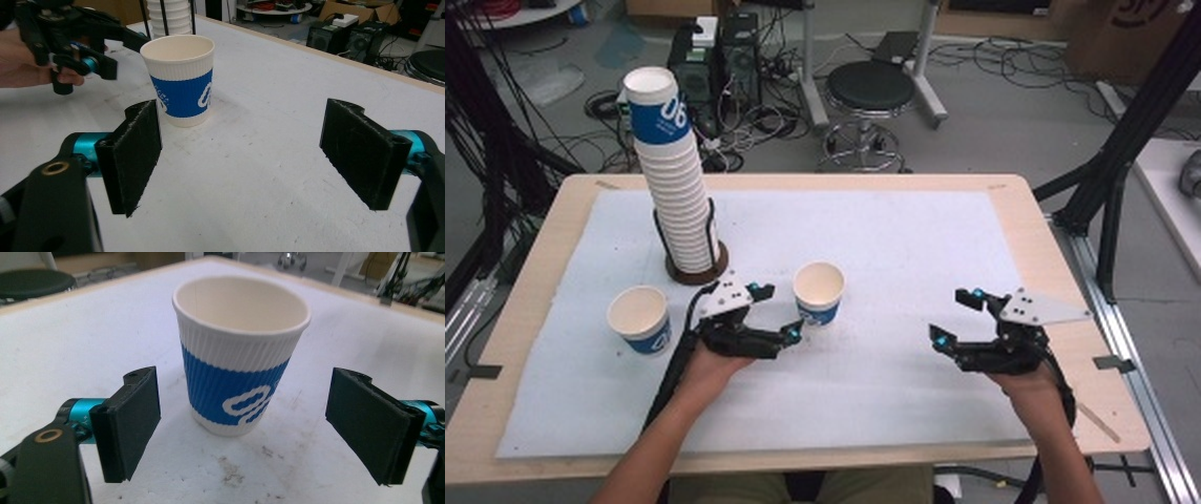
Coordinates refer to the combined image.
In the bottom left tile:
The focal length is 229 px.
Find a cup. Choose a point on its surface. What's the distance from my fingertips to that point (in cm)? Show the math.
Where the fingertips would meet: pixel (242, 392), depth ≈ 11.4 cm
Cup: pixel (241, 351), depth ≈ 10.7 cm
Ahead = object depth - fingertip depth = 10.7 - 11.4 = -0.7 cm
Right of the fingertips ≈ -0.1 cm
Down from the fingertips ≈ -2.0 cm
Straight-line distance = sqrt(ahead^2 + right^2 + down^2) = sqrt((-0.7)^2 + (-0.1)^2 + (-2.0)^2) = 2.1 cm
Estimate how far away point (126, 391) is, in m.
0.082
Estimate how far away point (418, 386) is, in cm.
23.0
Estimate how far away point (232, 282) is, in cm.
15.4
